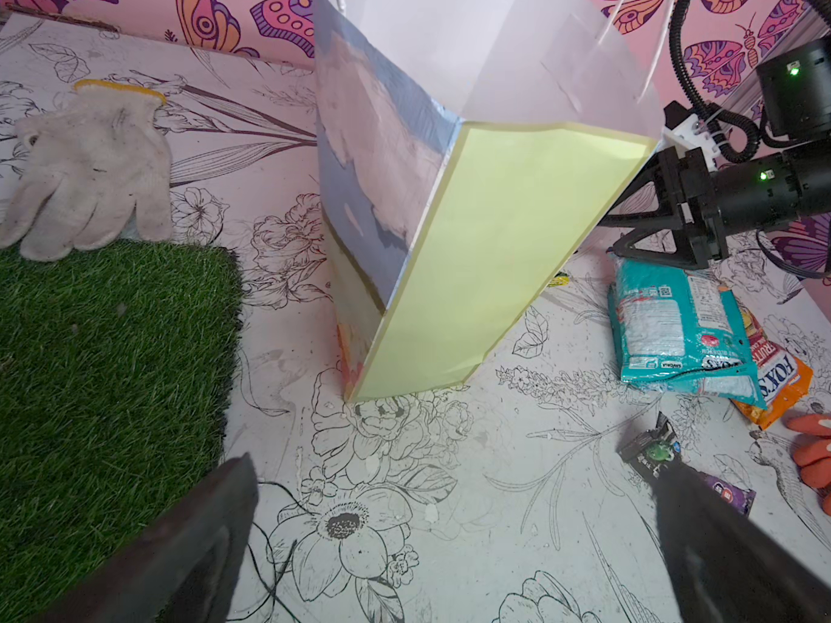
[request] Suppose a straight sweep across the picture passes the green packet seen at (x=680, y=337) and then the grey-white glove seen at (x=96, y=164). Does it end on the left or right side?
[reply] left
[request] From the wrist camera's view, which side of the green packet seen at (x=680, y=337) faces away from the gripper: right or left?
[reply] right
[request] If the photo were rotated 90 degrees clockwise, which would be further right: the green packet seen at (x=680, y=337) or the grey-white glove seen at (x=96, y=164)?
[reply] the grey-white glove
